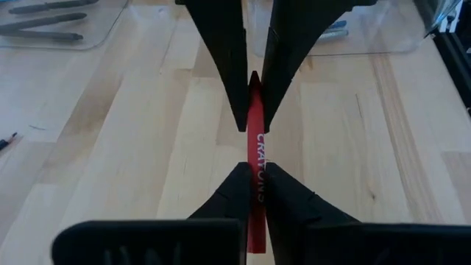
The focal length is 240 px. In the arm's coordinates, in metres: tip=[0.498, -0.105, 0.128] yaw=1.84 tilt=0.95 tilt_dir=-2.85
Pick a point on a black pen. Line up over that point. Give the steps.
Black pen: pixel (4, 142)
Going straight down, the gripper lands at: (254, 235)
Gap right in the picture: about -0.288 m
Gap up in the picture: about 0.101 m
Picture right, in the arm's axes = (cos(yaw), sin(yaw)) = (cos(1.84), sin(1.84)) = (-0.266, 0.964)
Picture up, in the arm's axes = (-sin(yaw), cos(yaw)) = (-0.964, -0.266)
Move = gap right * picture right + gap up * picture up = -0.288 * (-0.266, 0.964) + 0.101 * (-0.964, -0.266) = (-0.021, -0.304) m
New position = tip + move = (0.498, -0.105) + (-0.021, -0.304) = (0.477, -0.409) m
Length of the move = sqrt((-0.021)^2 + (-0.304)^2) = 0.305 m
Already lined up (within 0.02 m)? 0.305 >= 0.02, so no
